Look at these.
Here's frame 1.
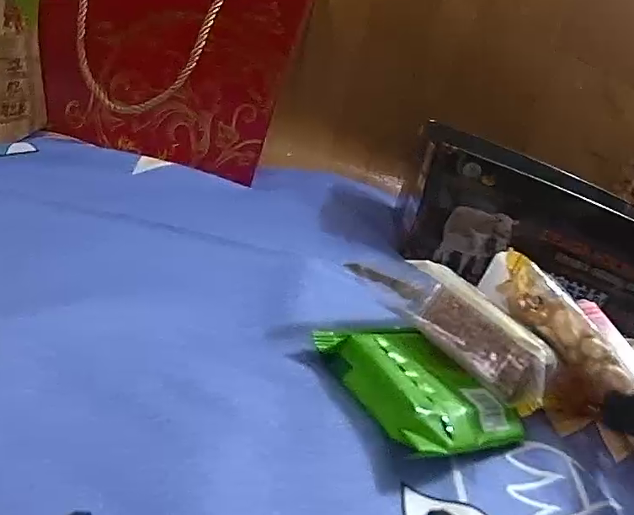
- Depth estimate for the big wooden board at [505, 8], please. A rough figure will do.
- approximately 53 cm
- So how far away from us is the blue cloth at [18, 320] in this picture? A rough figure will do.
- approximately 23 cm
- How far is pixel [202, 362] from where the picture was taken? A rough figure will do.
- approximately 24 cm
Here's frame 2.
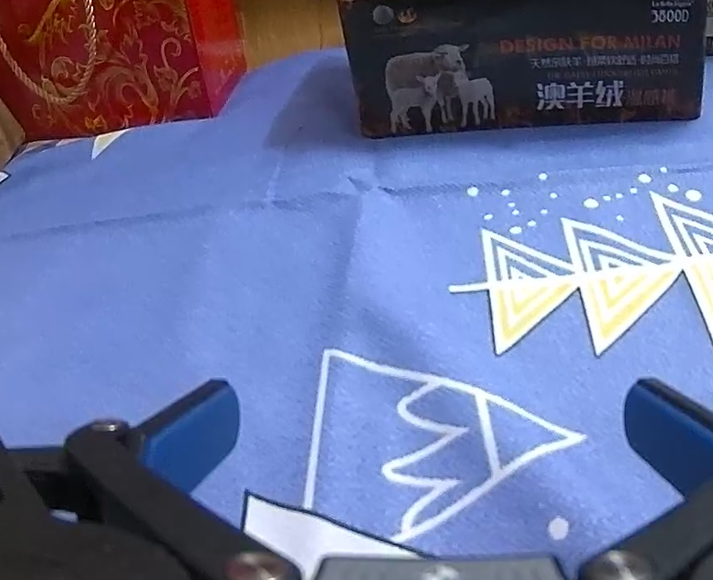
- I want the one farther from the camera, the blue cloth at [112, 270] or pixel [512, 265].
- the blue cloth at [112, 270]
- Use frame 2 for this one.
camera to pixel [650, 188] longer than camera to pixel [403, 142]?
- no
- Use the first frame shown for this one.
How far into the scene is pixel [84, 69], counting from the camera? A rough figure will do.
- approximately 42 cm
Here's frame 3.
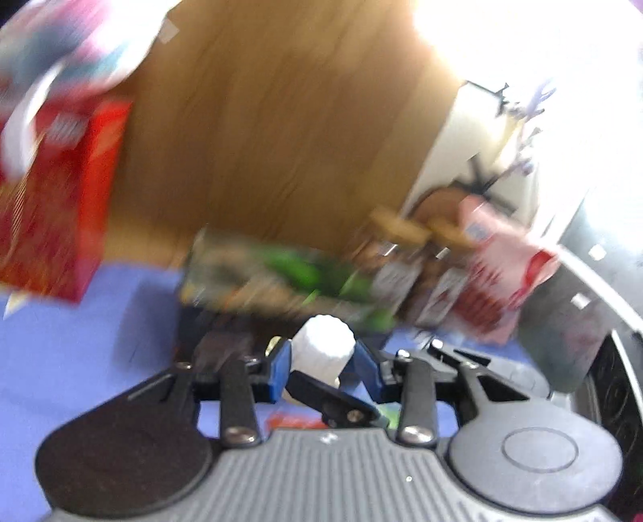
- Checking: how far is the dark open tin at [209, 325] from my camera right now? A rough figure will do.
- approximately 22 cm
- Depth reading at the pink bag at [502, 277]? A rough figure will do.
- approximately 47 cm
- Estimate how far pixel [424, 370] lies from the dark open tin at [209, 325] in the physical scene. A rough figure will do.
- approximately 18 cm
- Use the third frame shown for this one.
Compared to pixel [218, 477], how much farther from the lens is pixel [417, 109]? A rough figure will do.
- approximately 32 cm
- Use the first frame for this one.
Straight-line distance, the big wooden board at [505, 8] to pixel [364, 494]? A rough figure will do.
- approximately 48 cm
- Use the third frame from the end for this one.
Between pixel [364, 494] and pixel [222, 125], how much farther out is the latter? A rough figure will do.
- approximately 25 cm
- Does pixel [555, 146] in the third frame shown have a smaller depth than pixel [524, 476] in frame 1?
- no
